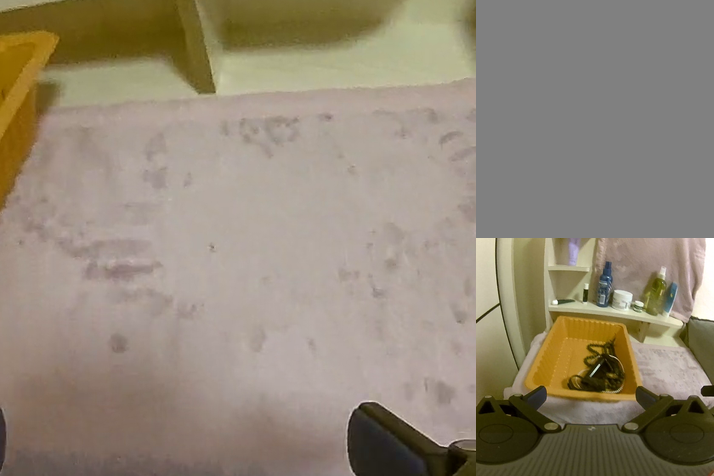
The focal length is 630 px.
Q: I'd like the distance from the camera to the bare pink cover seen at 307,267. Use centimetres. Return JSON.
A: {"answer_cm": 31.7}
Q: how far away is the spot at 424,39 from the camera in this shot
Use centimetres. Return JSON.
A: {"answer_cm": 45.0}
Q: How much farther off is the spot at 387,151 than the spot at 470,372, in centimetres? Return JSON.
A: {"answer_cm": 9.8}
